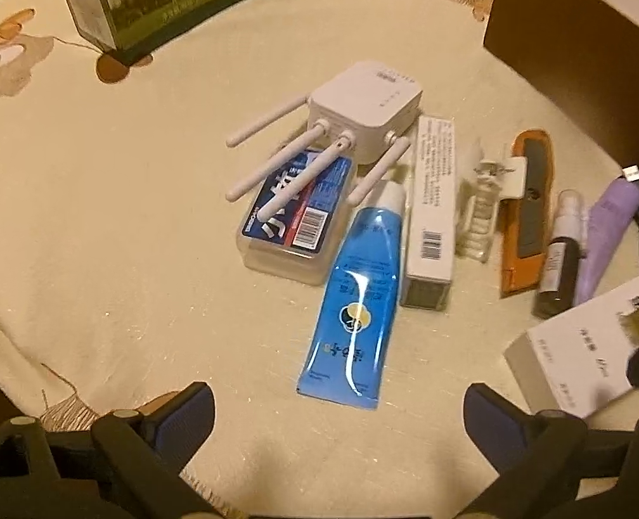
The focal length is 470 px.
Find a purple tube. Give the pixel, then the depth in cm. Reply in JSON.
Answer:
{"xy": [605, 233], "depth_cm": 28.9}

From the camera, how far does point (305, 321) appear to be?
0.283m

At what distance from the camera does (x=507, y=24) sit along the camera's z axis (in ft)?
1.227

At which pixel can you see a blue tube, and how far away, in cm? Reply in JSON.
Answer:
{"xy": [354, 303], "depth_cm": 27.9}

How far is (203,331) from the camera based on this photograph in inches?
11.07

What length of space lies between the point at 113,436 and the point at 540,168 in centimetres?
32.6

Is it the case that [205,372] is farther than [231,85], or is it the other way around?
[231,85]

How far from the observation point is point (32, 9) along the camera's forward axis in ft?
1.672

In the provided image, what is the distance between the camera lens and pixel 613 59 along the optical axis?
294 mm

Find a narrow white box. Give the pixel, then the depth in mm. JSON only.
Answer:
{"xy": [431, 202], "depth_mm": 277}

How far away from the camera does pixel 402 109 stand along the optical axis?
1.051 feet

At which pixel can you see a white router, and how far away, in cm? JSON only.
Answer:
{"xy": [367, 109], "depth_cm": 31.0}

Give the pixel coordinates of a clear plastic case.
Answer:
(297, 214)

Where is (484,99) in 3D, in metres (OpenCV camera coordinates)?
(0.142, -0.141, 0.380)

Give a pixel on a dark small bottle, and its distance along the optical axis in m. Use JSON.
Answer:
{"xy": [560, 258], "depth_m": 0.270}

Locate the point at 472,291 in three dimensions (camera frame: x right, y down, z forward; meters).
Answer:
(0.097, 0.020, 0.291)

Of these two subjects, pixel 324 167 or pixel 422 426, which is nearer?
pixel 422 426

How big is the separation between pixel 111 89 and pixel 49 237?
16.5cm

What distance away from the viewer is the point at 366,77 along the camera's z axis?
1.105 feet

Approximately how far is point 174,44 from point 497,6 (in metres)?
0.315

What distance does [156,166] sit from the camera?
1.137 feet

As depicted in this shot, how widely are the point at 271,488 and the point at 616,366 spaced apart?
205 millimetres

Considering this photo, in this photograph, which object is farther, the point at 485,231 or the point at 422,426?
the point at 485,231
